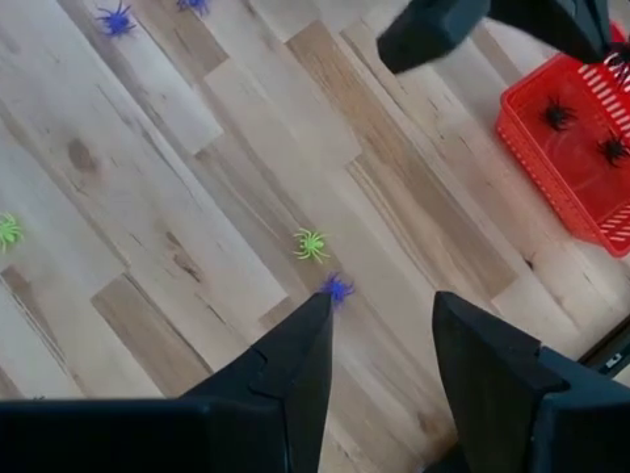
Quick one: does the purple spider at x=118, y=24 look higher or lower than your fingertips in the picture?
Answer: Higher
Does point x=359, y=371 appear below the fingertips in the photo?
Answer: Yes
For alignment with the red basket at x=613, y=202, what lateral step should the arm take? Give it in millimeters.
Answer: 224 millimetres to the right
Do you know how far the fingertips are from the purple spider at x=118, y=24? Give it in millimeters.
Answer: About 393 millimetres
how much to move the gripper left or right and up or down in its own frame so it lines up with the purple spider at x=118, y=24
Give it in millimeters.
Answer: 213 millimetres to the left, 100 millimetres up
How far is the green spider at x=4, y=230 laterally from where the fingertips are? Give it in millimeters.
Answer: 301 millimetres to the left
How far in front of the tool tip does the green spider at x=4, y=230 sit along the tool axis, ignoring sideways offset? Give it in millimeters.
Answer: About 238 millimetres
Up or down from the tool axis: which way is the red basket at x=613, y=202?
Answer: Down
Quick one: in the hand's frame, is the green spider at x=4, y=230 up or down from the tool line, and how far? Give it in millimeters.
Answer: 64 millimetres down
